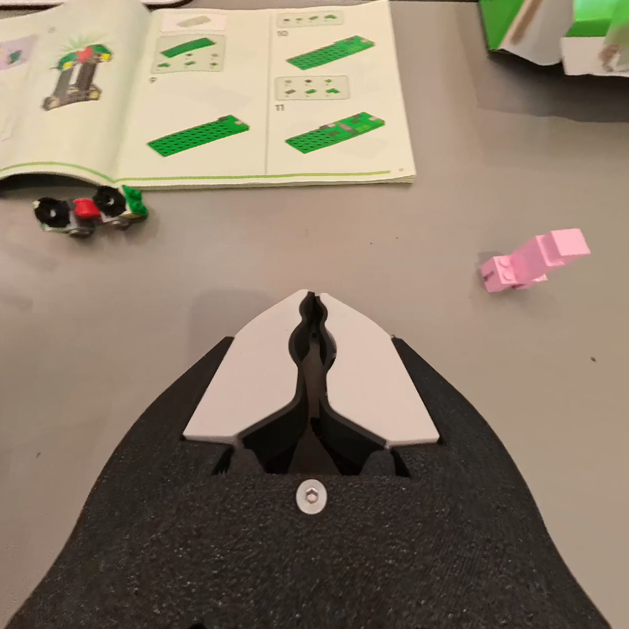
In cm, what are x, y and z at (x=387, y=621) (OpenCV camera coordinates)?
(1.0, 4.3, 3.7)

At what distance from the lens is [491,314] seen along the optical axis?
148 millimetres

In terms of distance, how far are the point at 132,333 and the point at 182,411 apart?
10.6 cm

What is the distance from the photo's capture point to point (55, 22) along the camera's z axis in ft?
0.682

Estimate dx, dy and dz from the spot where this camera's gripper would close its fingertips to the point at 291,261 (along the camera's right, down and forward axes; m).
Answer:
(-0.014, -0.022, 0.016)

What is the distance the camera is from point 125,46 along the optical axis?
0.197m

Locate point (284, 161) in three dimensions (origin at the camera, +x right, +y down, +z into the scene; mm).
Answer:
(-20, -103, 177)

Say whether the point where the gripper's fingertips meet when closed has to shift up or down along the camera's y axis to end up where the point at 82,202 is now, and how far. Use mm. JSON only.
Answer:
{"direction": "up", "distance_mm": 53}

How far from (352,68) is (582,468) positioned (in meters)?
0.288

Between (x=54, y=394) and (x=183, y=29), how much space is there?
28.4cm

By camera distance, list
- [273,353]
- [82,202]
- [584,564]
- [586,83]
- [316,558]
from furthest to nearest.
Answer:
1. [586,83]
2. [82,202]
3. [584,564]
4. [273,353]
5. [316,558]

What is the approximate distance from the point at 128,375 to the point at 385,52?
28.8 cm

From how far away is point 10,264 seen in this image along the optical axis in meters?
0.161

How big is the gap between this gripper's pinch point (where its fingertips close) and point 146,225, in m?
0.119

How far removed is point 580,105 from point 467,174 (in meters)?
0.106

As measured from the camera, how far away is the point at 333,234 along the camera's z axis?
16.4cm

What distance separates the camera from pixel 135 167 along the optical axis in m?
0.177

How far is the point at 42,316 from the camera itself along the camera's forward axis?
0.152m

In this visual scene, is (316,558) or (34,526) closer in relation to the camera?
(316,558)

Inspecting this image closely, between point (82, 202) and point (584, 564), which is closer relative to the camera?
point (584, 564)

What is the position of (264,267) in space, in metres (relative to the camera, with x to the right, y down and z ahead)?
(-0.030, -0.028, 0.159)

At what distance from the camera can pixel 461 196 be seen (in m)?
0.170

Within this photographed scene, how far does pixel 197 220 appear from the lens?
16.8 cm

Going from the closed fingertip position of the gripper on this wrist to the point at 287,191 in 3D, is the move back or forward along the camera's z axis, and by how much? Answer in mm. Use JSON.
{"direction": "forward", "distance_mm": 30}

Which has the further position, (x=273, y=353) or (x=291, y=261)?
(x=291, y=261)

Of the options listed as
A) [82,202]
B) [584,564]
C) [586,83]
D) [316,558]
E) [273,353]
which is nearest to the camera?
[316,558]

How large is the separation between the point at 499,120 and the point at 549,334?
0.154 metres
